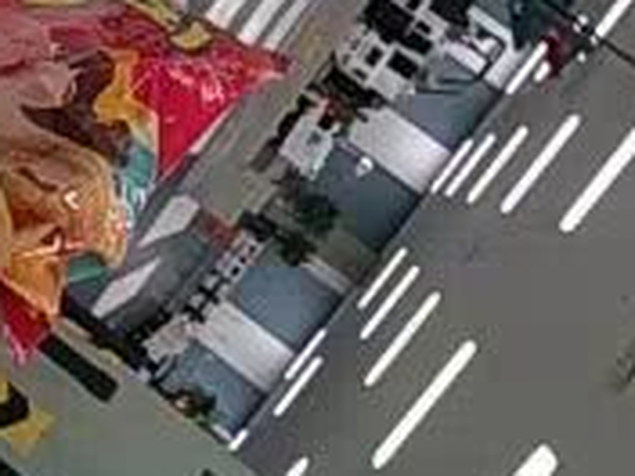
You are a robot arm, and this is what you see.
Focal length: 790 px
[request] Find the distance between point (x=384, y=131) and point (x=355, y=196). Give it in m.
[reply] 1.27
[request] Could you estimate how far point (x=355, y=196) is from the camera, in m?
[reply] 14.30
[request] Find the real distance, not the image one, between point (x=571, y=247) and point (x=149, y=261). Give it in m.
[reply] 4.03
